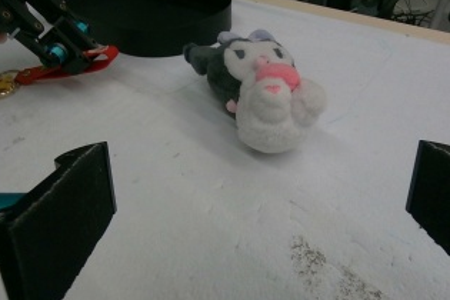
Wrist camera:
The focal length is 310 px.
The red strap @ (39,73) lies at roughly 28.2 cm from the camera.
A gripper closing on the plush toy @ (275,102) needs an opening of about 5.8 cm.
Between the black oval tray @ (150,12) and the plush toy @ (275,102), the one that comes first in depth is the plush toy.
